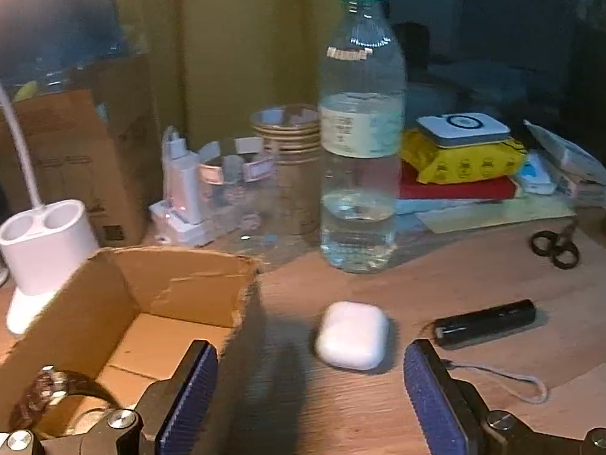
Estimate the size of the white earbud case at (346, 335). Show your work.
Physical size ≈ 4.8 cm
Edges: (316, 331), (388, 341)
Size in the image = √((388 - 316)² + (341 - 331)²) = 73 px
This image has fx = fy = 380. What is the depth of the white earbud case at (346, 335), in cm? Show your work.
Distance = focal length · physical size / size in the image = 380 · 4.8 / 73 = 25.0 cm
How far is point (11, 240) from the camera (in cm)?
23.7
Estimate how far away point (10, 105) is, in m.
0.196
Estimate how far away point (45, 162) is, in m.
0.285
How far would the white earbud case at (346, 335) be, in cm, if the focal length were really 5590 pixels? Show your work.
Distance = focal length · physical size / size in the image = 5590 · 4.8 / 73 = 367.6 cm
